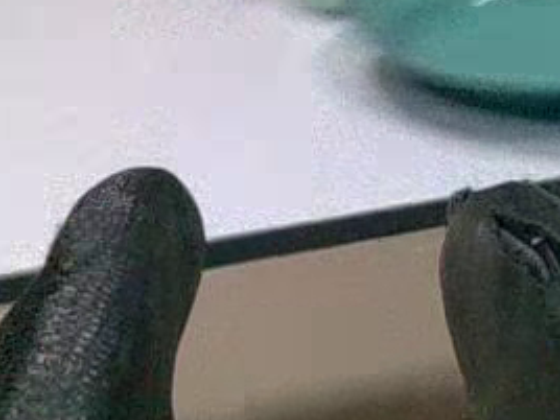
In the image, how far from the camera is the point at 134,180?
0.334ft

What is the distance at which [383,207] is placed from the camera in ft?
1.22

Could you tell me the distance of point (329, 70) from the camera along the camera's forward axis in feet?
1.65

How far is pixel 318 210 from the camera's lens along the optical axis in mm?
372

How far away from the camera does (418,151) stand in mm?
413
